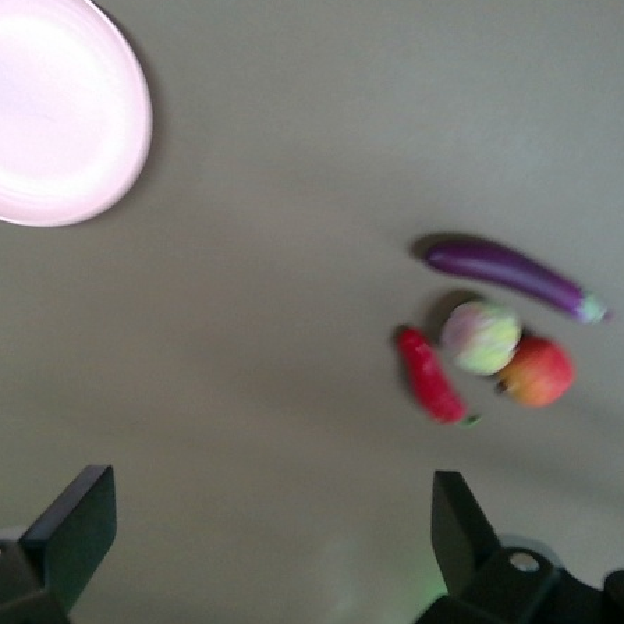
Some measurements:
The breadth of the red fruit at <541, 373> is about 68 mm.
